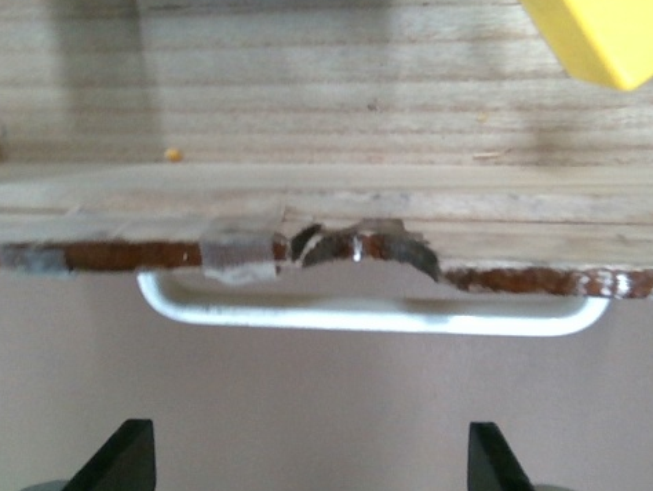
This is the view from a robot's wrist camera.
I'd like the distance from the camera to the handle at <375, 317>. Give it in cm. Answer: 19.8 cm
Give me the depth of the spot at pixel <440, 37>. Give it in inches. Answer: 7.2 in
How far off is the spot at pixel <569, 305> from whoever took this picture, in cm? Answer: 18.3 cm
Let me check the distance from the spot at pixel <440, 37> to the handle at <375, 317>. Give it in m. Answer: 0.102 m
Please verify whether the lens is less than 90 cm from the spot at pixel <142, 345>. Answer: yes
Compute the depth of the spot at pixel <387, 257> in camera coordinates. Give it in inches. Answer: 5.7 in
